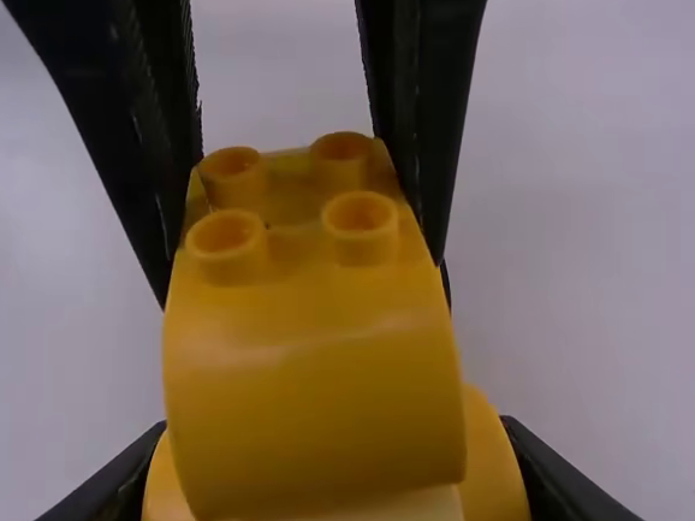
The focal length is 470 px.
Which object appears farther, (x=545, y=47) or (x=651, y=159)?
(x=545, y=47)

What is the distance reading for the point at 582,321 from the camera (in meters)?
0.124

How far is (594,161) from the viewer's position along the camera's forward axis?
0.170 meters

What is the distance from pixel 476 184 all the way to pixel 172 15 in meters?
0.112

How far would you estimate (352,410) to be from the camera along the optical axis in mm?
55

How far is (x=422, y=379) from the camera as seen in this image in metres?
0.055

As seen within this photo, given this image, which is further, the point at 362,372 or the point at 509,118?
the point at 509,118

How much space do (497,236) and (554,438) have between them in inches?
2.51

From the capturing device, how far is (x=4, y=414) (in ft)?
0.368

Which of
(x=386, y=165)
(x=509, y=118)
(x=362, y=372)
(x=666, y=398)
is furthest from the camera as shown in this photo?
(x=509, y=118)

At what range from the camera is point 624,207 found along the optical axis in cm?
15.4

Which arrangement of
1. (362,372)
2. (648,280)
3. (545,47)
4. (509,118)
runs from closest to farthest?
1. (362,372)
2. (648,280)
3. (509,118)
4. (545,47)

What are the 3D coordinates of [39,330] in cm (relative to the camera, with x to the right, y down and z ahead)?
(-8.7, 2.0, 12.9)

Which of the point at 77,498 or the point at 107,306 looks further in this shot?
the point at 107,306

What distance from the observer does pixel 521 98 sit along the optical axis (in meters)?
0.202

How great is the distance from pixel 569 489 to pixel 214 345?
2.04 inches

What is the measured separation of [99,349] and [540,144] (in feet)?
0.537

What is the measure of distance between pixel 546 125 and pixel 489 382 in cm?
11.9

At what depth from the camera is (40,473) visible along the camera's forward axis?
0.333 feet

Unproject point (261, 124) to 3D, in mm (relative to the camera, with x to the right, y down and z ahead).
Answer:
(-36, -56, 196)

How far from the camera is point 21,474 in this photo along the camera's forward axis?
102 mm

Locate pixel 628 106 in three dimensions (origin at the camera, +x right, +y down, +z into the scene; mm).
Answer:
(114, -62, 194)

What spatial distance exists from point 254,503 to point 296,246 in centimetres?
3.3
